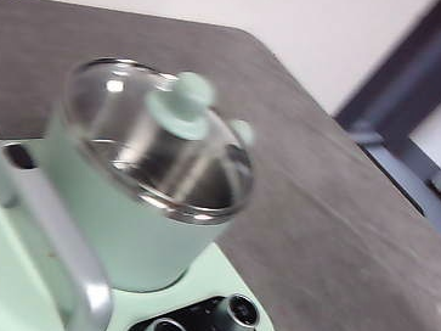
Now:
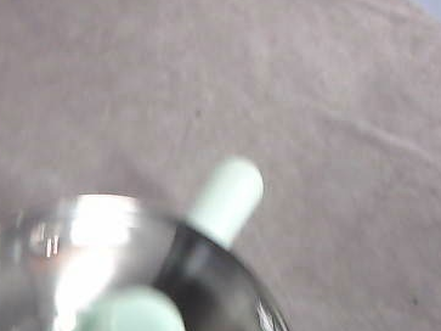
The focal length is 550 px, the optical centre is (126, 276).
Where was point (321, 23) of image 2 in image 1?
[303, 140]
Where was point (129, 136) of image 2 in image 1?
hidden
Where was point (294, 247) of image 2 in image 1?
[255, 233]
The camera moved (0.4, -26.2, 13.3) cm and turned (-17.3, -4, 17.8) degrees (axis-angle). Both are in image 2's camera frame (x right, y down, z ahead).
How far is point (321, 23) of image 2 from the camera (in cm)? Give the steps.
Same point in image 1: (303, 140)
Lens distortion: small
Without the rotation = (303, 140) rotated by (17.3, 4, -17.8) degrees = (289, -127)
Parallax in y = -127 - 23 = -150 px
Pixels from centre = -127 - 276 = -403 px
Depth = (focal length × move down - pixels from centre × move ahead) / parallax = (550 × (-26.2) - (-403) × 13.3) / (-150) = (-14410 - (-5359.9)) / (-150) = -9050.1 / (-150) = 60.3 cm
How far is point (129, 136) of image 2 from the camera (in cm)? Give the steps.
Same point in image 1: hidden, so can't triangulate
Depth ≈ 46.8 cm
